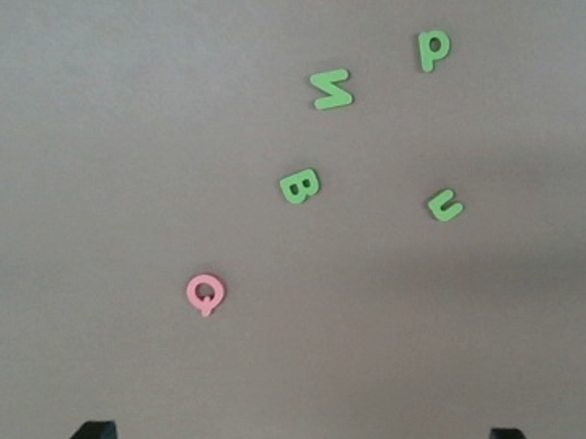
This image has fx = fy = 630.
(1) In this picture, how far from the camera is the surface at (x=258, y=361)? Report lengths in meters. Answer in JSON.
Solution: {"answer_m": 0.593}
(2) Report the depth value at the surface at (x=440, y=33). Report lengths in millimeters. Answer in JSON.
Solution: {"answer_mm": 517}
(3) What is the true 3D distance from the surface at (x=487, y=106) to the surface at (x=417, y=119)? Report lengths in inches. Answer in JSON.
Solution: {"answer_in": 2.4}
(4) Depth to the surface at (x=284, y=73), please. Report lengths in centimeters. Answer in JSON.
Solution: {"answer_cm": 54.0}
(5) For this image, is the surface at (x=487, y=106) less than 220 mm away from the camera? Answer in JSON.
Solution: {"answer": false}
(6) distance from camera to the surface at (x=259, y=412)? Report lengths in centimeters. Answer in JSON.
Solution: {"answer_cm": 60.3}
